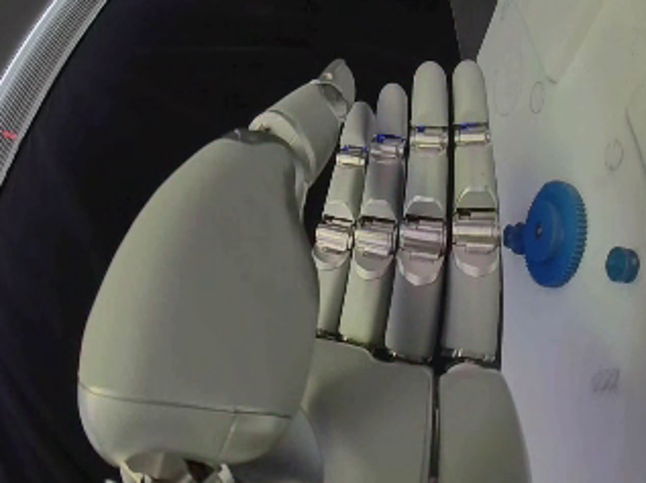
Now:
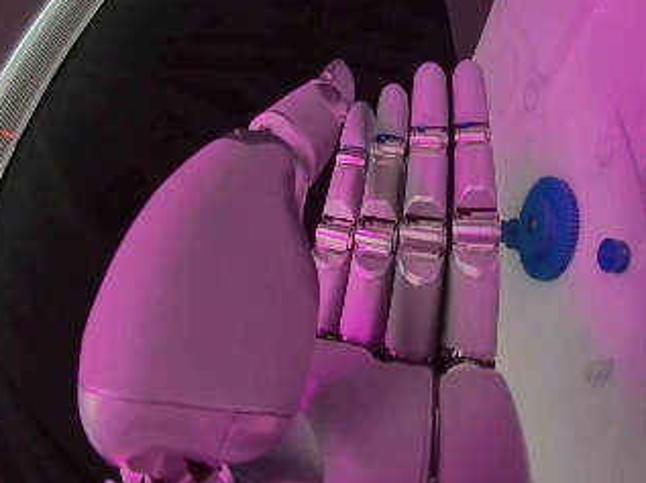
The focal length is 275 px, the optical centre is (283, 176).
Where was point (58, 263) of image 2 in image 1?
[60, 264]
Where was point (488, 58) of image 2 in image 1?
[492, 58]
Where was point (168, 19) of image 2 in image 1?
[170, 19]
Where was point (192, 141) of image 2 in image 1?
[194, 142]
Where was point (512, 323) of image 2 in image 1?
[517, 329]
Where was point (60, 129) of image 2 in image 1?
[62, 130]
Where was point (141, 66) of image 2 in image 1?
[143, 67]
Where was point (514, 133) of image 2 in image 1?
[519, 135]
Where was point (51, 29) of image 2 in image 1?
[54, 30]
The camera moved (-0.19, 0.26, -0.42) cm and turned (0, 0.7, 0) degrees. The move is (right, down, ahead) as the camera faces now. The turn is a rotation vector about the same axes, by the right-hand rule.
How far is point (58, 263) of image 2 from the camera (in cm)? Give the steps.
In image 1: (60, 264)
Lens distortion: too large to triangulate
Estimated depth ≈ 66.2 cm
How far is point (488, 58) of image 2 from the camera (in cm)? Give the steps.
In image 1: (492, 58)
Lens distortion: too large to triangulate
Estimated depth ≈ 29.5 cm
